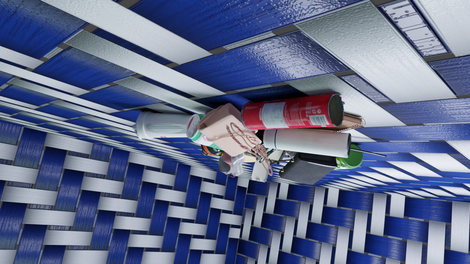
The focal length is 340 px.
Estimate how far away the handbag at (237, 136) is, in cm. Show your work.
Opposite edges: (210, 111), (272, 174)
Physical span across the view ≈ 23.1 cm
Apparent span = √((272 - 210)² + (174 - 111)²) = 88 px
Depth = focal length · physical span / apparent span = 340 · 23.1 / 88 = 89.3 cm
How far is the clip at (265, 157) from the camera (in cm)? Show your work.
Opposite edges: (257, 149), (276, 150)
Physical span across the view ≈ 6.5 cm
Apparent span = √((276 - 257)² + (150 - 149)²) = 19 px
Depth = focal length · physical span / apparent span = 340 · 6.5 / 19 = 116.3 cm
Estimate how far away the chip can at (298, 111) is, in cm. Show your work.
Opposite edges: (241, 120), (344, 109)
Physical span across the view ≈ 22.8 cm
Apparent span = √((344 - 241)² + (120 - 109)²) = 104 px
Depth = focal length · physical span / apparent span = 340 · 22.8 / 104 = 74.5 cm
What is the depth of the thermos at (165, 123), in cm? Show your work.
Opposite edges: (132, 126), (187, 130)
Physical span across the view ≈ 18.0 cm
Apparent span = √((187 - 132)² + (130 - 126)²) = 55 px
Depth = focal length · physical span / apparent span = 340 · 18.0 / 55 = 111.3 cm
